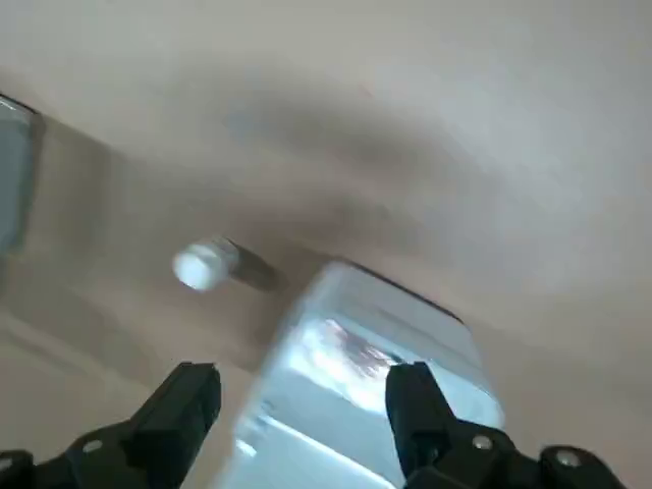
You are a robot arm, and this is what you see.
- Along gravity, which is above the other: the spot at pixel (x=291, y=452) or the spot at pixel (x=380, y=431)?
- The spot at pixel (x=291, y=452)
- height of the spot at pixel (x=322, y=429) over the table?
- 75 millimeters
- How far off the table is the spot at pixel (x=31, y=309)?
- 0 millimeters
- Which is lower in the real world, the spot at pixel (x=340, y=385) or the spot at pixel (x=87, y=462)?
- The spot at pixel (x=340, y=385)
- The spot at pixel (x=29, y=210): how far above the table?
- 0 millimeters
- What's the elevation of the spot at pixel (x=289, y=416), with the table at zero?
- 80 millimeters
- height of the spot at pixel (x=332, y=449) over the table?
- 90 millimeters
